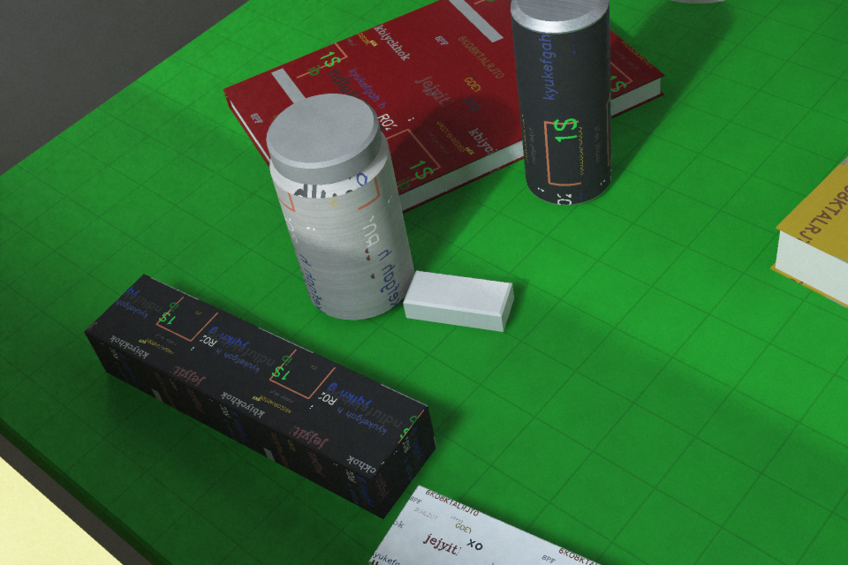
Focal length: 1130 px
### I'd like to know the distance between the box at (x=267, y=393) and the jar at (x=341, y=205). Measure in inches. Answer in a sentence.
Measured point to point, the box at (x=267, y=393) and the jar at (x=341, y=205) are 4.0 inches apart.

### The box at (x=267, y=393) closer than 10 inches to the lens? Write 1 for yes and 0 for no.
0

### i need the depth for the block at (x=459, y=300)
Measure in inches. Answer in a sentence.
From where the picture was taken, the block at (x=459, y=300) is about 24.7 inches away.

